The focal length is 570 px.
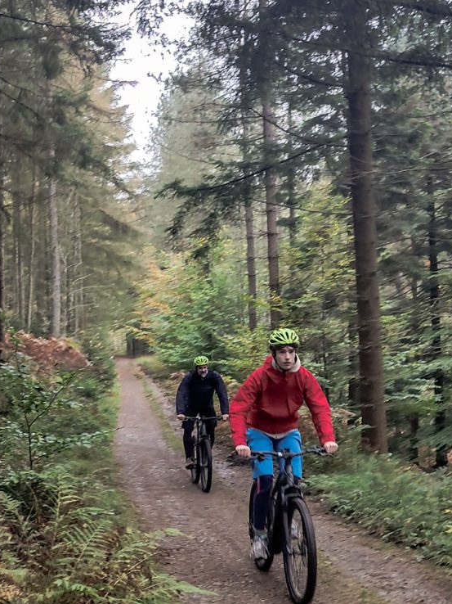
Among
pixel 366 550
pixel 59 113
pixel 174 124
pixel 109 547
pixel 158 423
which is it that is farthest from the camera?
pixel 174 124

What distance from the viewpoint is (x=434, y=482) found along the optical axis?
801cm

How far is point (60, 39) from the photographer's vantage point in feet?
41.8

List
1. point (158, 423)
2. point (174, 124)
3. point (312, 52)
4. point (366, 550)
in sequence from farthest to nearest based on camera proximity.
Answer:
1. point (174, 124)
2. point (158, 423)
3. point (312, 52)
4. point (366, 550)

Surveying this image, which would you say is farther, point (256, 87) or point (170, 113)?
point (170, 113)

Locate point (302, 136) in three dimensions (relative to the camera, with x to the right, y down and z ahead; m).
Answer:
(1.48, -3.21, 11.13)

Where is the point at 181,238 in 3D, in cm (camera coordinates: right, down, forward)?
(-89, -126, 1142)

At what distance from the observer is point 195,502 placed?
8635 millimetres

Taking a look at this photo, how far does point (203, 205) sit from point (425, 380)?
8.78 metres

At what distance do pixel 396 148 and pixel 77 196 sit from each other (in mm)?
17506

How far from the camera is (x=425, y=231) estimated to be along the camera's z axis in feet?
49.4

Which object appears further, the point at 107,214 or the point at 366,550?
the point at 107,214

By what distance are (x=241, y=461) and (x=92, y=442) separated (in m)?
4.37

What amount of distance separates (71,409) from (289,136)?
765 centimetres

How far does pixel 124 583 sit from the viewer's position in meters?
4.05

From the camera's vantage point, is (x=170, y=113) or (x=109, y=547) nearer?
(x=109, y=547)

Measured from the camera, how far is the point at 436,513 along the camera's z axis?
22.1 feet

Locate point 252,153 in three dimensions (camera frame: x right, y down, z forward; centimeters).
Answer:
(56, -315, 1222)

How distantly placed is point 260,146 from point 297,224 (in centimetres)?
378

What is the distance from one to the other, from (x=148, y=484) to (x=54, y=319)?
51.8 feet

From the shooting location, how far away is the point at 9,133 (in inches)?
662

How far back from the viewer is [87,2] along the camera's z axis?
9.51m

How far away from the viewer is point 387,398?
14456 mm
